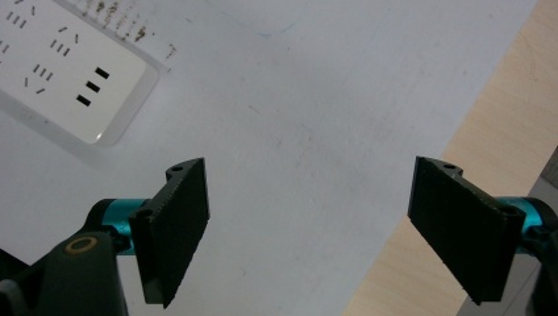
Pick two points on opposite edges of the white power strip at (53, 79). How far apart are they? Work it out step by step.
Real span ≈ 8.4 cm
Edges: (34, 109), (88, 26)
Span in the image = sqrt((88 - 34)^2 + (109 - 26)^2) = 99 px
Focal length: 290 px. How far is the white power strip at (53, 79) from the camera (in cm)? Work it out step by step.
Distance from the camera = focal length * real span / span in the image = 290 * 8.4 / 99 = 24.6 cm
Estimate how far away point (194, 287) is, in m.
0.270
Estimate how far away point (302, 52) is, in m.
0.277
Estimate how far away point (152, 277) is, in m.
0.069
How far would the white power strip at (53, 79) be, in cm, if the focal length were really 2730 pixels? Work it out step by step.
Distance from the camera = focal length * real span / span in the image = 2730 * 8.4 / 99 = 231.6 cm
